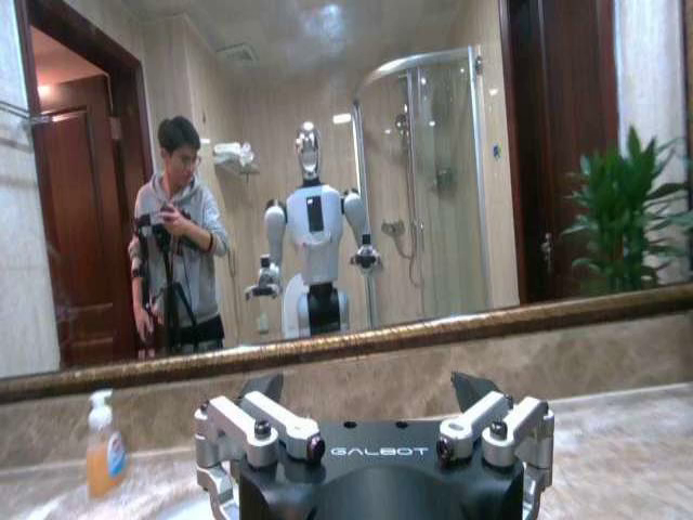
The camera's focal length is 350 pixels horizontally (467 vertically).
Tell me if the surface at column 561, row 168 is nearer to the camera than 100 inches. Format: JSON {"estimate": true}
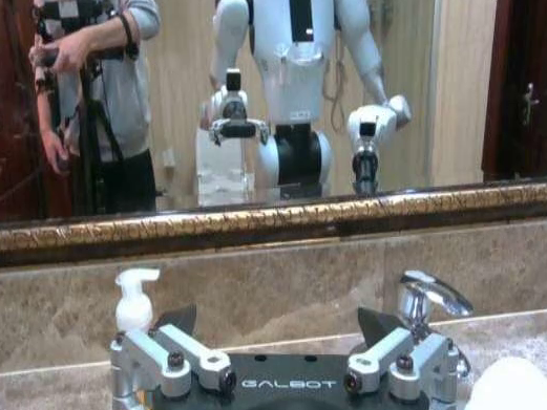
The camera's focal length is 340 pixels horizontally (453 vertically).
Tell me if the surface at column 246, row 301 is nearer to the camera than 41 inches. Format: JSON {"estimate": true}
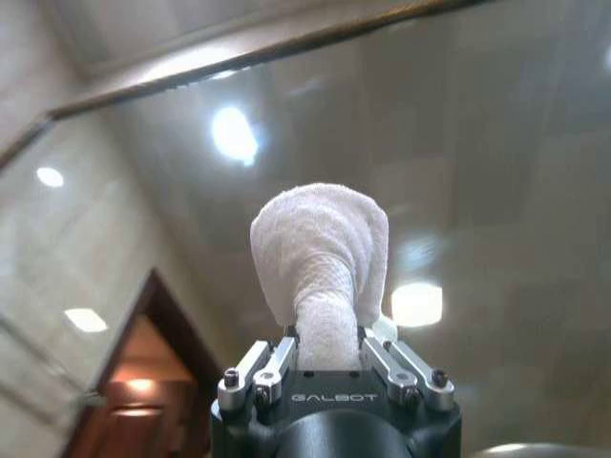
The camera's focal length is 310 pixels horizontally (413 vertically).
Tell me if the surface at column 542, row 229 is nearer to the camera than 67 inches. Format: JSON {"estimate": true}
